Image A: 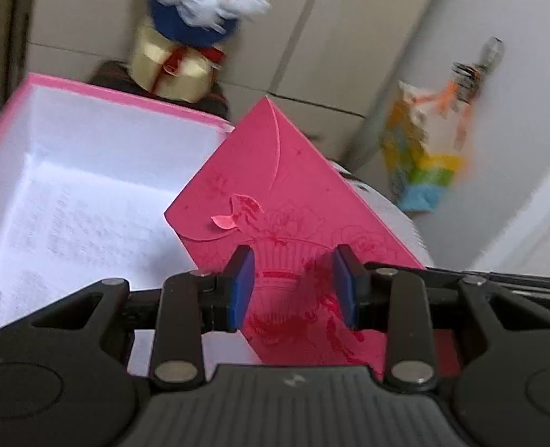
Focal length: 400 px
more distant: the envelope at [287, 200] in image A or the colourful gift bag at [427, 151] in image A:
colourful gift bag
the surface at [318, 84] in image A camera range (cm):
113
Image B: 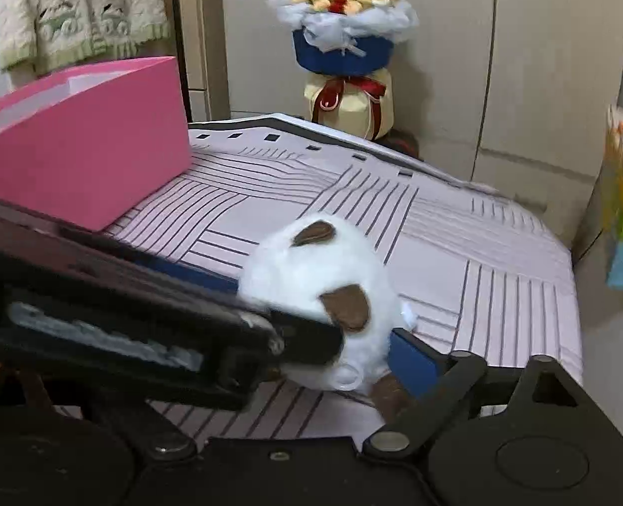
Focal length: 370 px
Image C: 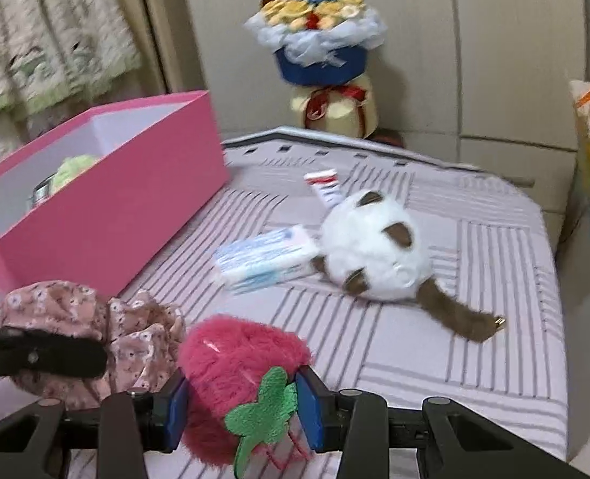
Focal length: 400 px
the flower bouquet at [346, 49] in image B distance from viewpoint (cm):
59
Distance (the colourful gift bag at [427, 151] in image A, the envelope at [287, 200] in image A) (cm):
71
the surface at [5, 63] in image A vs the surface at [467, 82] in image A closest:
surface at [5, 63] in image A
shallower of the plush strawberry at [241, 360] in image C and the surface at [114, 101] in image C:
plush strawberry at [241, 360] in image C
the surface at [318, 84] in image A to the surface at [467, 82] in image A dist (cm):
46
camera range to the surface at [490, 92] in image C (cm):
89
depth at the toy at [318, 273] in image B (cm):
13
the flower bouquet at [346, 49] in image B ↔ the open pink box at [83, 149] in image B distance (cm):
51
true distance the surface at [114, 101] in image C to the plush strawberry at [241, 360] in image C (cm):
135
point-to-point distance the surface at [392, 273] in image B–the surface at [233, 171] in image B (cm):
19
